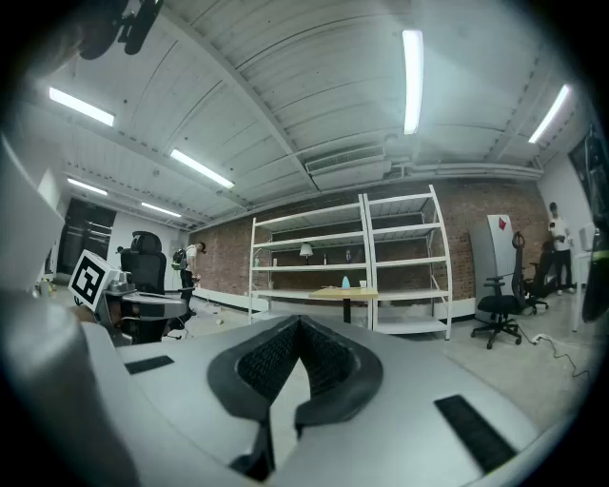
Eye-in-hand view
**Say which is more distant from the camera: the white cup seen at (x=362, y=282) or pixel (x=402, y=223). Answer in a sentence.**
I think pixel (x=402, y=223).

**Is pixel (x=325, y=272) nearer the camera than pixel (x=174, y=223), or is it the reverse? Answer in a sentence.**
Pixel (x=325, y=272) sits closer.

**What is the direct line distance between the white cup seen at (x=362, y=282) and pixel (x=364, y=309)? (in metres) Answer in a sentence.**
My estimate is 1.13 m.

**I'd like the distance from the camera to pixel (x=364, y=309). (in metres) Answer in a sentence.**
The depth is 2.20 m.

**Quick one: depth of pixel (x=222, y=218)? (in metres) Answer in a sentence.**
It's about 4.29 m away.

**For this image, is the camera closer to pixel (x=242, y=207) or not, when compared with pixel (x=407, y=148)?**
no

**Not the pixel distance, the real one: how far is pixel (x=407, y=148) from pixel (x=242, y=207)? (in metres) Tell me briefly.**
Approximately 3.95 m.

